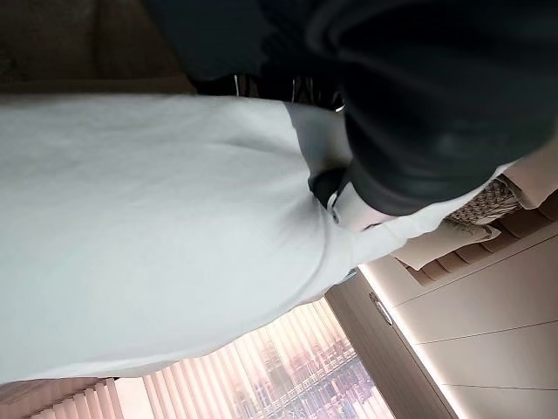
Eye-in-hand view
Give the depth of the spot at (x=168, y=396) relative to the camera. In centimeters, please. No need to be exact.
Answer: 151 centimeters
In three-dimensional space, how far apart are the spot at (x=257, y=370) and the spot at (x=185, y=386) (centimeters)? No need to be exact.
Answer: 41 centimeters
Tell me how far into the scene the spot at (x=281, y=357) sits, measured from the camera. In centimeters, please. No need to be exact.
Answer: 169 centimeters
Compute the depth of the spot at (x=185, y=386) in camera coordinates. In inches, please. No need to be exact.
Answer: 61 inches
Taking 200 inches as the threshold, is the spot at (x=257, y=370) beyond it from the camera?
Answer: no
